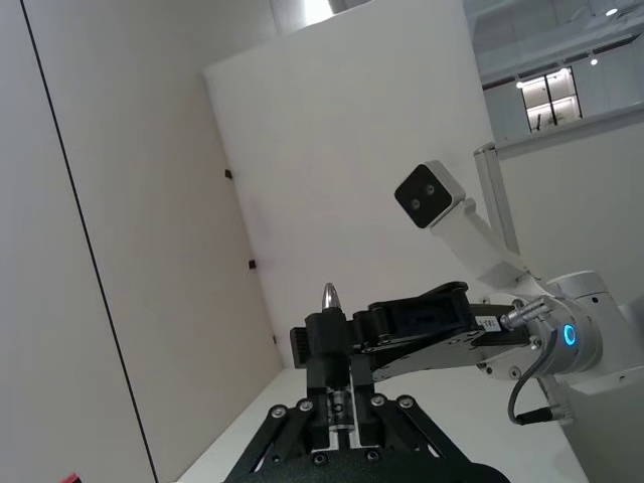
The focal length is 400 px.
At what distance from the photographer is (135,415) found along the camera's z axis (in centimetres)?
51.8

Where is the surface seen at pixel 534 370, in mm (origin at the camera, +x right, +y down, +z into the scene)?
(131, 84, 245)

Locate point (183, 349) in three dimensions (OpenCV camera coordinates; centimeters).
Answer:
(-22.4, 18.3, 63.3)

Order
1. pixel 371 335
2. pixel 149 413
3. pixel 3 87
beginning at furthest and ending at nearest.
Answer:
pixel 149 413 → pixel 3 87 → pixel 371 335

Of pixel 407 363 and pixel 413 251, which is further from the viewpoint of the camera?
pixel 413 251

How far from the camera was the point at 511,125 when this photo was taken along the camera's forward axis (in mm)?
3497

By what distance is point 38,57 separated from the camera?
1.606 feet

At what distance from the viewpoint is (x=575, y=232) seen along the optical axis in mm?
679

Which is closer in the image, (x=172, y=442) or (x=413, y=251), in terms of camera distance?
(x=172, y=442)

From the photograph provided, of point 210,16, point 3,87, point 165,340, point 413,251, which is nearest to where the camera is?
point 3,87

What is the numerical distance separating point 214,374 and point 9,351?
0.345 meters

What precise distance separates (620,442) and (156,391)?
78.6 centimetres

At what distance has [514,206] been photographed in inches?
27.49

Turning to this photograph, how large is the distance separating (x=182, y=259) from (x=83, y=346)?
0.747ft

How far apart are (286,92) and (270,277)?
1.306 ft

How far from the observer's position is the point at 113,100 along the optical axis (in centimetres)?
58.9

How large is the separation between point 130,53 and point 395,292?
2.126 feet

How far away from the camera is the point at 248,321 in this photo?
82.8cm

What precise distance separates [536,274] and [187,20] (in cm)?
86.4

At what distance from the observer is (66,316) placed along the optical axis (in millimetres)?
462

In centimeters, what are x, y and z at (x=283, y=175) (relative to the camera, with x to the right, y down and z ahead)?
(-8.6, -12.8, 84.4)

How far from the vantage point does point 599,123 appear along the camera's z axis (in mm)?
643

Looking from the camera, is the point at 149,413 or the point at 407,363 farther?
the point at 149,413
